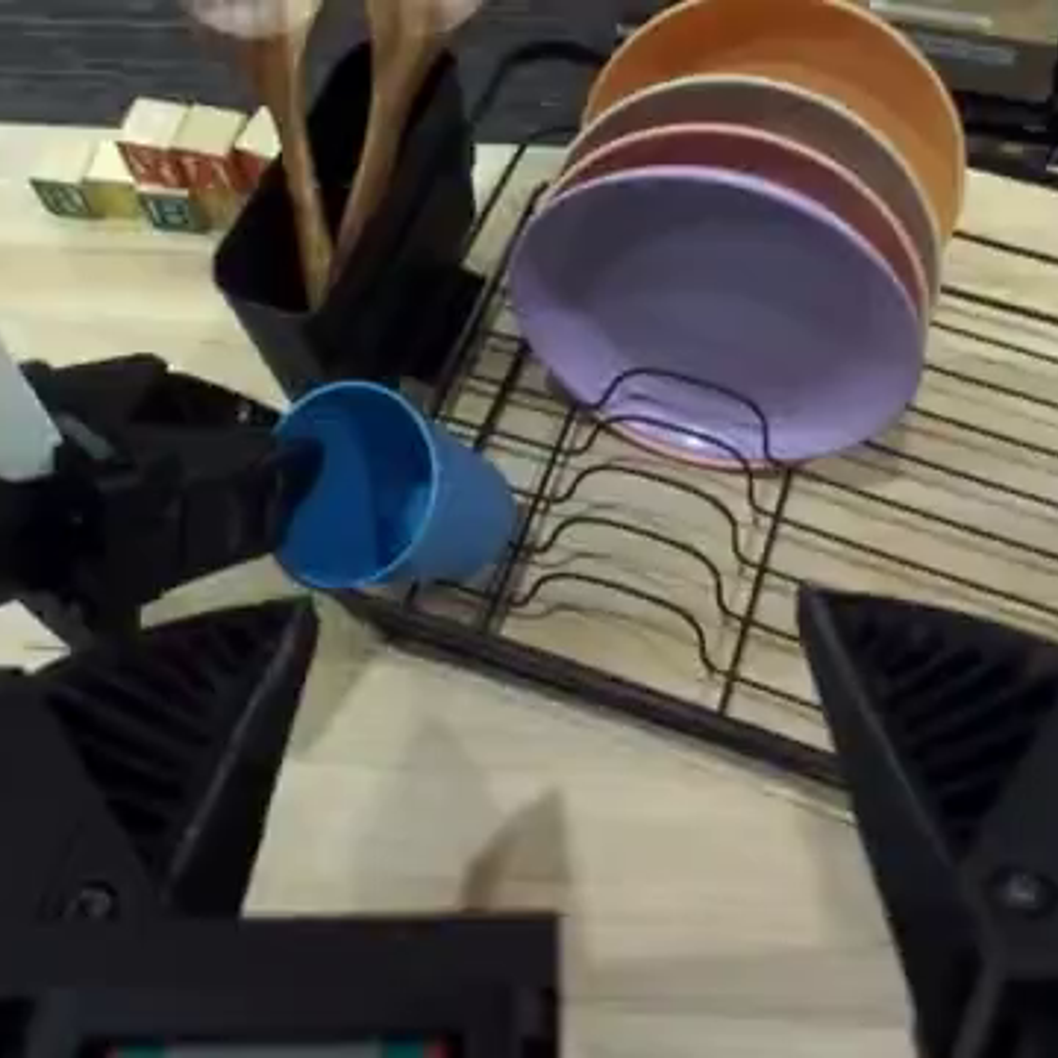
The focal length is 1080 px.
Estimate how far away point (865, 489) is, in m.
0.526
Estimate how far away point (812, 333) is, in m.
0.454
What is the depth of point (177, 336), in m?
0.569
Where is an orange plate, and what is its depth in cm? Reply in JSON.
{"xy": [818, 45], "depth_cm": 45.4}
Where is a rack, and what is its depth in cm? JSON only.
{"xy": [1035, 509], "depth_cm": 52.0}
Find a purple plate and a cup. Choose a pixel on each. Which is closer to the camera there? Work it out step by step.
Purple plate: pixel (715, 310), depth: about 46.4 cm
Cup: pixel (421, 539), depth: about 38.7 cm
Compare the depths: 38.7 < 46.4
Closer: cup
